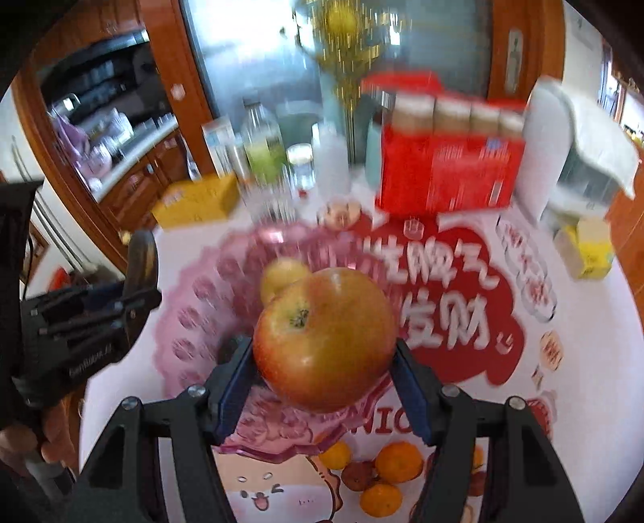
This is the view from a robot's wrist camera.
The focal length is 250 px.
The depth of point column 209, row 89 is 380 mm.
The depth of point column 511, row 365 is 230 mm.
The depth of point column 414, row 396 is 80 mm.
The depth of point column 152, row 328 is 320 mm.
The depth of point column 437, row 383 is 80 mm.
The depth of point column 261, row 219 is 407 mm.
